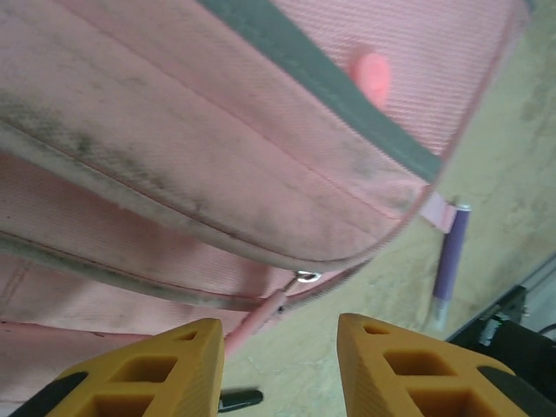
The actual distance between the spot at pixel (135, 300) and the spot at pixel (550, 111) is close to 0.502 metres.
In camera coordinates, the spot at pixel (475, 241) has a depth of 0.373 metres.
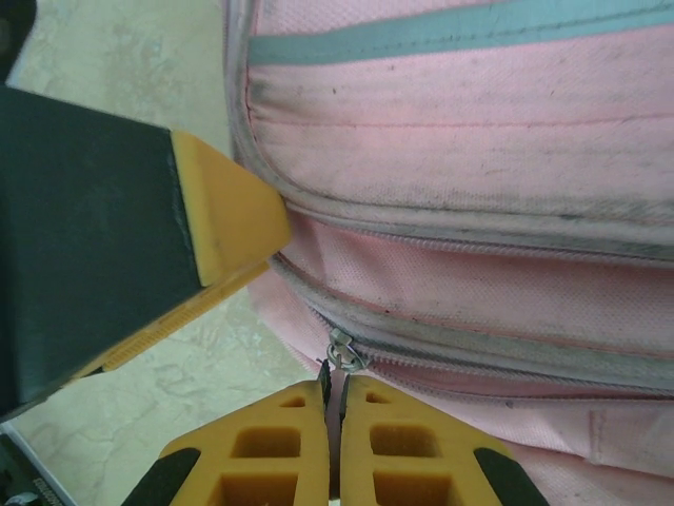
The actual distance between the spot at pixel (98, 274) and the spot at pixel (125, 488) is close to 0.295 metres.
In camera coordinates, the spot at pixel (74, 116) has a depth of 0.081 metres.
